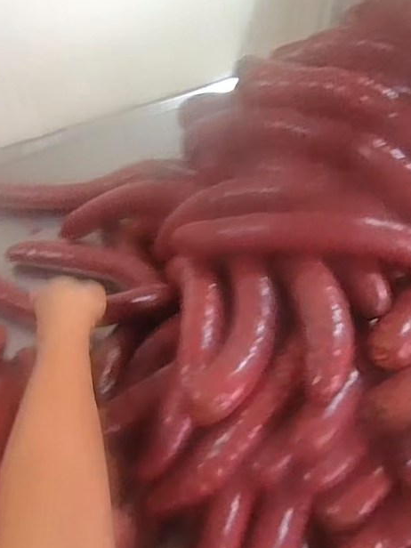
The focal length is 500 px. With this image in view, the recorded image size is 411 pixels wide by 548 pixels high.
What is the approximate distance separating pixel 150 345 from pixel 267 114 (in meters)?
0.258

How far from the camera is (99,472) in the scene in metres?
0.300

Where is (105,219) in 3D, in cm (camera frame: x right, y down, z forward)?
(-13.6, -6.8, 66.3)

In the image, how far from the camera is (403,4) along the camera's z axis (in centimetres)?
51.7

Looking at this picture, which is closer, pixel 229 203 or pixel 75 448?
pixel 75 448

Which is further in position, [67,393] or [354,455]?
[354,455]

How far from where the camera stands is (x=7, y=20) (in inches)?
92.52

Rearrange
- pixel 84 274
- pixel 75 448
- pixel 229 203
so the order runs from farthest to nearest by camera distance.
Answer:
pixel 84 274 > pixel 229 203 > pixel 75 448

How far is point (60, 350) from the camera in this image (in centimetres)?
35.5

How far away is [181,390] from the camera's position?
1.274 ft

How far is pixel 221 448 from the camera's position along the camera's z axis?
0.383 metres

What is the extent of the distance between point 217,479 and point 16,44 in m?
2.560

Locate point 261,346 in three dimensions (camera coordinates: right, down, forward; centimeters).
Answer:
(4.3, 6.2, 41.0)

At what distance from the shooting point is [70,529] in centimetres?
23.7

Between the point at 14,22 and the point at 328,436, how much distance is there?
257.3 cm

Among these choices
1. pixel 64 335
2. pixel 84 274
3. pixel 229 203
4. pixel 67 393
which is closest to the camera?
pixel 67 393

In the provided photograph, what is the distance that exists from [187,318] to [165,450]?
0.388ft

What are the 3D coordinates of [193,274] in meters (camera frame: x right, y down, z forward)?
(-0.015, 0.004, 0.489)

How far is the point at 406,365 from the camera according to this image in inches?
15.62

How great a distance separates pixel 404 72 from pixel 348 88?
0.059m

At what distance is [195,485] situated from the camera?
37.7 cm

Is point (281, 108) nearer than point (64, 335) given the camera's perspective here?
No

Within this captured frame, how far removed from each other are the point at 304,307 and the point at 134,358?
0.180m
